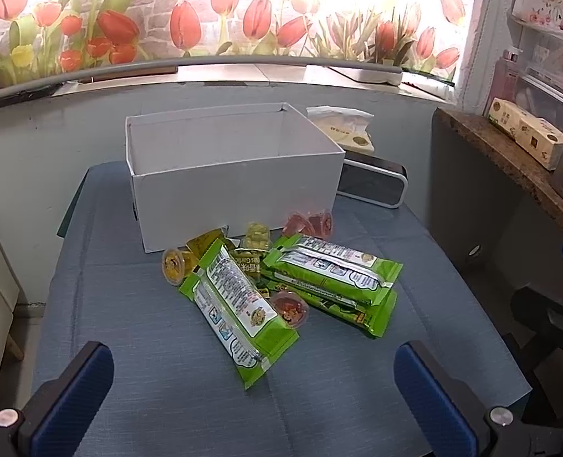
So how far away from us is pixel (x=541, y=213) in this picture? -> 1121 mm
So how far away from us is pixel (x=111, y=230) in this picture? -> 453 mm
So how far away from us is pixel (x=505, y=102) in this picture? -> 744 mm
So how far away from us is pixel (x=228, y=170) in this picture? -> 405 mm
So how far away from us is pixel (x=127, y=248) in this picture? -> 430 mm
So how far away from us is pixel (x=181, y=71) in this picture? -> 704 mm
